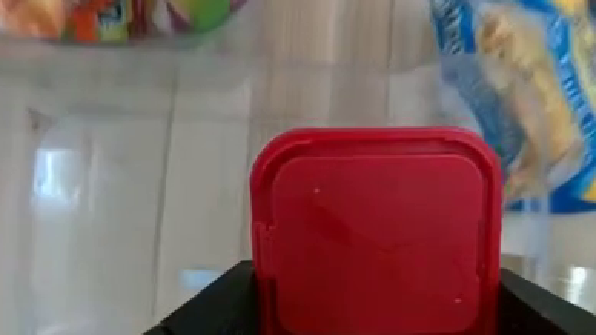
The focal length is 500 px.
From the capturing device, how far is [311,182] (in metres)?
0.088

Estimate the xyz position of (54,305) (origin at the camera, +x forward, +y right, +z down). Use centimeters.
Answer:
(28.3, -13.6, 7.7)

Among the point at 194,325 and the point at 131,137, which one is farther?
the point at 131,137

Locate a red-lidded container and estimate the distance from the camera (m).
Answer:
(374, 292), 0.089 m

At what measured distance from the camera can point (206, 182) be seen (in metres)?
0.287

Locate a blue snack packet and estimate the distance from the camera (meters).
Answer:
(547, 77), 0.226 meters

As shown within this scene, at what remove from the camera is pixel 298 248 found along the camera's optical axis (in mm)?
89

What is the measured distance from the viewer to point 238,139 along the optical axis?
29.0cm

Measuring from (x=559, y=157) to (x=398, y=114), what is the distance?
3.68 inches

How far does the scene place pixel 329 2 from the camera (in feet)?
0.973

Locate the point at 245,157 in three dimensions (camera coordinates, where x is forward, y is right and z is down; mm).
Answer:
(288, -29, -5)

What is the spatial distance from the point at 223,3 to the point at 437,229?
0.145 metres

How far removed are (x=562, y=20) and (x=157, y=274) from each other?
0.833 ft

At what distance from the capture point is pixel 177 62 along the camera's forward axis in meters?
0.296

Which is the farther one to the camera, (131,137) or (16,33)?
(131,137)

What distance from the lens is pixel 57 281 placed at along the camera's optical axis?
284 mm

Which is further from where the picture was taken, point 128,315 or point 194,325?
point 128,315

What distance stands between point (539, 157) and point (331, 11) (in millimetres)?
146

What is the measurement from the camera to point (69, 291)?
28.3cm
